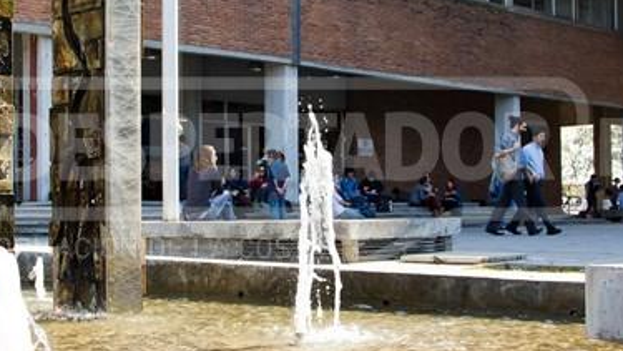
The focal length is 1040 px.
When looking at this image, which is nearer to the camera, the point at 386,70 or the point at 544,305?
the point at 544,305

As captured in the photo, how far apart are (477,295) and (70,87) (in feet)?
10.9

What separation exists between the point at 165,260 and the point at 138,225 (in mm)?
1315

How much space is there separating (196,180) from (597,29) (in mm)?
19637

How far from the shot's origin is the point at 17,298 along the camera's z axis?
382 cm

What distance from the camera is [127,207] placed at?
295 inches

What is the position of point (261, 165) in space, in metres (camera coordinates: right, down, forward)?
(-0.98, -0.19, 20.32)

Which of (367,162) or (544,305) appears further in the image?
(367,162)

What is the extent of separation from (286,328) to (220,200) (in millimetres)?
8477

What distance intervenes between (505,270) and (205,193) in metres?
7.04

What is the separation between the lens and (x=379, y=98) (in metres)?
29.9

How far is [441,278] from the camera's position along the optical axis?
7288 millimetres

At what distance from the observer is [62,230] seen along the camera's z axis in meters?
7.67

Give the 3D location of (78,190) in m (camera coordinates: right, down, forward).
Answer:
(-1.72, 0.11, 7.62)

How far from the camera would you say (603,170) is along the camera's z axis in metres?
37.8

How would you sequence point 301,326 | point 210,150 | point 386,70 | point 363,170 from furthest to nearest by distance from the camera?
1. point 363,170
2. point 386,70
3. point 210,150
4. point 301,326

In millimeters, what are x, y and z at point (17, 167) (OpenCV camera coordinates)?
(-5337, -151, 18680)

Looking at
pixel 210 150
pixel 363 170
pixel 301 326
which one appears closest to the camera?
pixel 301 326

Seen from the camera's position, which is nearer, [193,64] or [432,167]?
[193,64]

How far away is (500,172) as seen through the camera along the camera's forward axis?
15.6 m

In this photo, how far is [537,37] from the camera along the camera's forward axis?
93.8ft

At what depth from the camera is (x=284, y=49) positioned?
21.7 metres

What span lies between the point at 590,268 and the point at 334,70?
19007 millimetres
